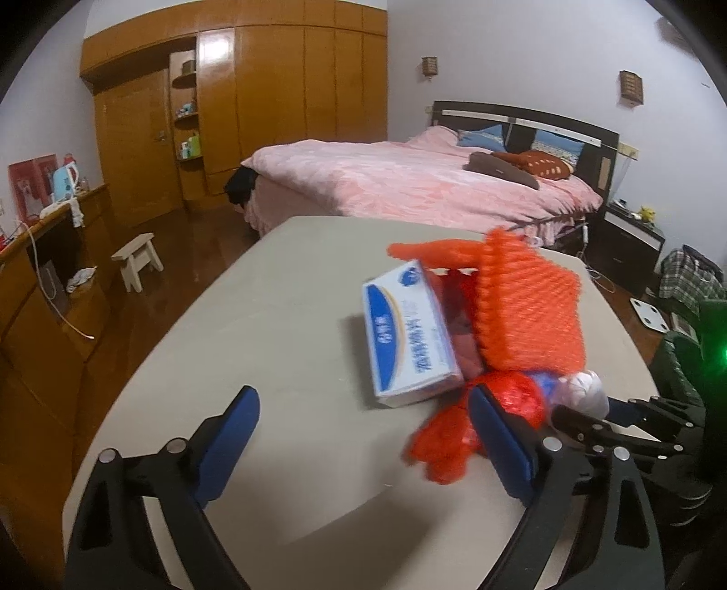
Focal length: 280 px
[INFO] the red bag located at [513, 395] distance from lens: 141 millimeters
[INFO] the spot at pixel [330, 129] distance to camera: 2763 millimeters
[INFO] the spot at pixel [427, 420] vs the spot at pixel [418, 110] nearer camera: the spot at pixel [427, 420]
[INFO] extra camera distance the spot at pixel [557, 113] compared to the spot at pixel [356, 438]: 1220 millimeters
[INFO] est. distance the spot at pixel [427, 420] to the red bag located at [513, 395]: 70 millimeters
